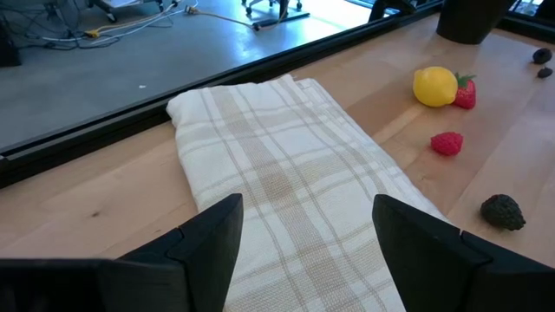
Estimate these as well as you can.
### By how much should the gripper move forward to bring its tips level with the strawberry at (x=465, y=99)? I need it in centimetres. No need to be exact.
about 24 centimetres

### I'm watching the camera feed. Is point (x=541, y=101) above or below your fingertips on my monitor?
above

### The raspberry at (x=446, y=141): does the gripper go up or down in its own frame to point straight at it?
down

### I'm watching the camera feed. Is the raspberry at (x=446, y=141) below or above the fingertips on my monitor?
above

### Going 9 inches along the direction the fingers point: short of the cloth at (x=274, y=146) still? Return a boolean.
false

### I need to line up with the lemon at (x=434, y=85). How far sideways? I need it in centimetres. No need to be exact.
right by 17 centimetres

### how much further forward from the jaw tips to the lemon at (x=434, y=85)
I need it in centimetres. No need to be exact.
about 24 centimetres

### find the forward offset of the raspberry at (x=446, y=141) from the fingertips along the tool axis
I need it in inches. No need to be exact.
about 7 inches

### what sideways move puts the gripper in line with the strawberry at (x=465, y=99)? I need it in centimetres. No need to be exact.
right by 21 centimetres

